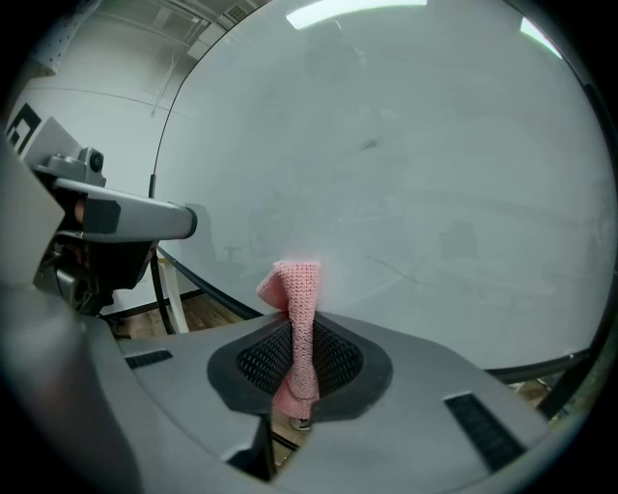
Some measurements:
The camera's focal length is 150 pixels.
1. The spot at pixel (223, 213) and the spot at pixel (424, 308): which of them is farther from the lens?
the spot at pixel (223, 213)
2. Depth to the spot at pixel (181, 197), please. In centimeters, please.
23.7 cm
3. What's the range from the camera to the spot at pixel (276, 257)? In centimeters, please.
11.7 cm
4. The spot at pixel (287, 137) further away than the spot at pixel (344, 334)? Write 1 for yes and 0 for no.
1
